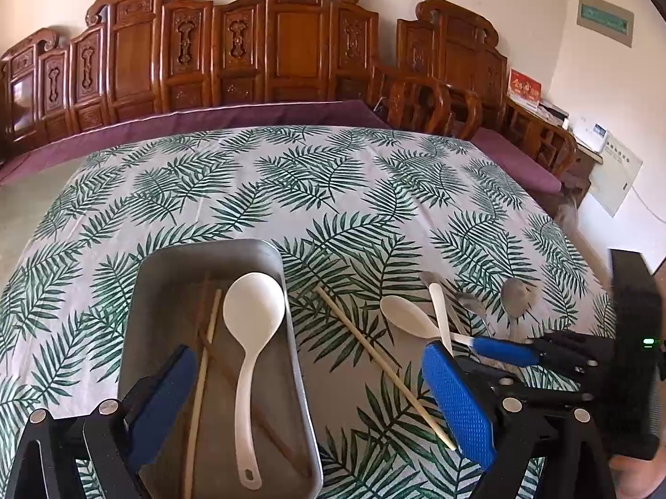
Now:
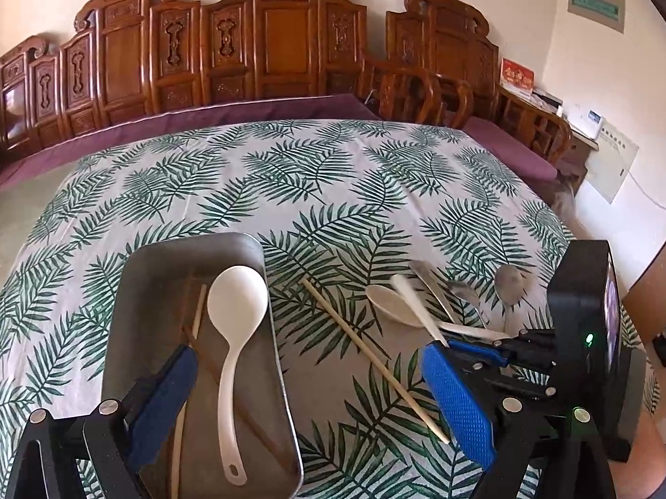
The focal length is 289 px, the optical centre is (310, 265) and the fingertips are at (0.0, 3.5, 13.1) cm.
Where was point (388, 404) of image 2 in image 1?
[398, 411]
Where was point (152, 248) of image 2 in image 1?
[167, 252]
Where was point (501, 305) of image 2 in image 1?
[506, 317]
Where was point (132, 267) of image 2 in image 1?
[146, 269]
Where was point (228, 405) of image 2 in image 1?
[245, 410]
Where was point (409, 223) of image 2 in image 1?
[420, 234]
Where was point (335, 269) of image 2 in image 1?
[348, 278]
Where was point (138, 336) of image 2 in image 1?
[153, 340]
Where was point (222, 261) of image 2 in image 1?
[237, 267]
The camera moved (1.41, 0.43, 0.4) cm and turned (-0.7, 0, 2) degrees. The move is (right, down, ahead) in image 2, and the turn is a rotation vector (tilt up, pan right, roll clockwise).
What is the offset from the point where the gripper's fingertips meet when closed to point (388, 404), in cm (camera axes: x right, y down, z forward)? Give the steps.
Same point in image 1: (398, 411)
Lens distortion: too large to triangulate
Depth ≈ 19.8 cm
Right of the camera ≈ 6.0 cm
Down from the camera ≈ 10.7 cm
Offset = (right, down, depth) − fingertips = (6.0, 10.7, 19.8) − (0.0, 3.5, 13.1) = (6.0, 7.2, 6.7) cm
Would closing now pinch that exact spot? no
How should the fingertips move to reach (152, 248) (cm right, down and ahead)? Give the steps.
Same point in image 1: (167, 252)
Lens distortion: too large to triangulate
Depth ≈ 22.3 cm
Right of the camera ≈ -13.7 cm
Down from the camera ≈ -1.5 cm
Offset = (right, down, depth) − fingertips = (-13.7, -1.5, 22.3) − (0.0, 3.5, 13.1) = (-13.7, -5.0, 9.2) cm
Would closing now pinch that exact spot? no
